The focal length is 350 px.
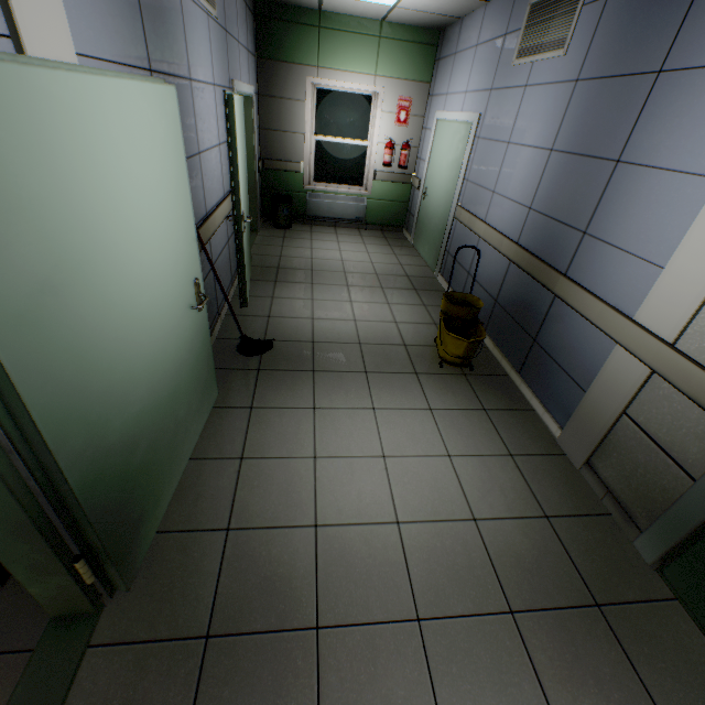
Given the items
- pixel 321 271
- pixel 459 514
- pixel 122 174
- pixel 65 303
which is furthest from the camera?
pixel 321 271

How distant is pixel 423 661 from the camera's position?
63.8 inches

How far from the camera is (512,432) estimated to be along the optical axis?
115 inches

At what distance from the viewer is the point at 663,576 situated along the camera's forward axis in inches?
80.5

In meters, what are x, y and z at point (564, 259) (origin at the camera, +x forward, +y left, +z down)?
(2.90, -1.74, -0.77)

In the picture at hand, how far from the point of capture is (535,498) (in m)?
2.41

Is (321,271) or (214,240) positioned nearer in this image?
(214,240)

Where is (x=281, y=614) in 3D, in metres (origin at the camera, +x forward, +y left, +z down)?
(1.71, 0.35, 1.27)

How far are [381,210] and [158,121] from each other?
626 cm

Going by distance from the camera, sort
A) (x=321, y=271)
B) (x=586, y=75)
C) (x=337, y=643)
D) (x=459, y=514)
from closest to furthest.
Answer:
(x=337, y=643) → (x=459, y=514) → (x=586, y=75) → (x=321, y=271)

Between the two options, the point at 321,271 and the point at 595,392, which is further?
the point at 321,271

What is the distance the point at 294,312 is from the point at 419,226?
360 centimetres

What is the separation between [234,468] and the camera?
2.35m

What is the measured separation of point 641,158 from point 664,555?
243 centimetres

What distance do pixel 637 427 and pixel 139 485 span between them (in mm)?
2889

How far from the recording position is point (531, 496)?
95.4 inches

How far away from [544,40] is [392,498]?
4.19 m

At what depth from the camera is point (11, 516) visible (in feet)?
3.82

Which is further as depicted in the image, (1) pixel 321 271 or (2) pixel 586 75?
(1) pixel 321 271

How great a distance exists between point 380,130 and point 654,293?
5967mm

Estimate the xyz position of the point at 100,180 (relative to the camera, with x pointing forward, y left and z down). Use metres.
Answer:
(1.26, 0.90, -0.61)

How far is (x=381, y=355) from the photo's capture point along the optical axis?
12.0 feet

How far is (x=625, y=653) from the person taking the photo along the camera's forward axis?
173 centimetres
